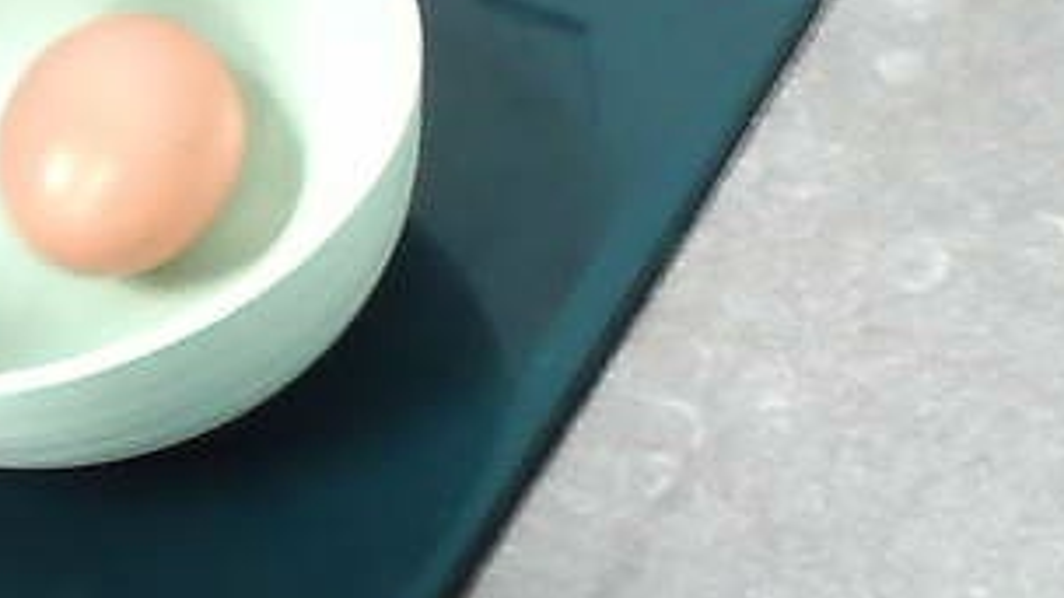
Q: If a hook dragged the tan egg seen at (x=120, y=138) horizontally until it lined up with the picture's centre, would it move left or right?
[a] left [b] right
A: [b]
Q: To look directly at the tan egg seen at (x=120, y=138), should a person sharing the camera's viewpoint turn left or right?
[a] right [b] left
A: [b]
